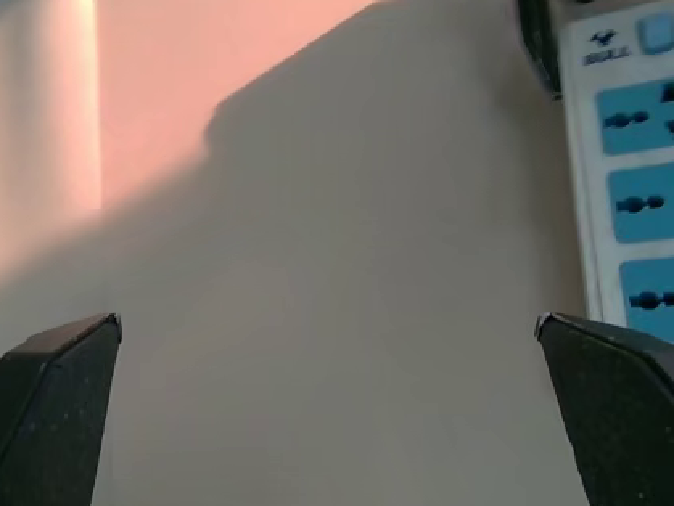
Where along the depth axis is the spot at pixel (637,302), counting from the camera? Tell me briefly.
Along the camera's viewing axis, the spot at pixel (637,302) is 27.2 centimetres out.
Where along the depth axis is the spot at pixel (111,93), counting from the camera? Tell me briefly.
Along the camera's viewing axis, the spot at pixel (111,93) is 50.3 centimetres out.
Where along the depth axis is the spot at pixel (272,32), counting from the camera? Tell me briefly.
Along the camera's viewing axis, the spot at pixel (272,32) is 47.2 centimetres out.
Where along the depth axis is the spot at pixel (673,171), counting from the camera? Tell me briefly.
Along the camera's viewing axis, the spot at pixel (673,171) is 28.3 centimetres out.
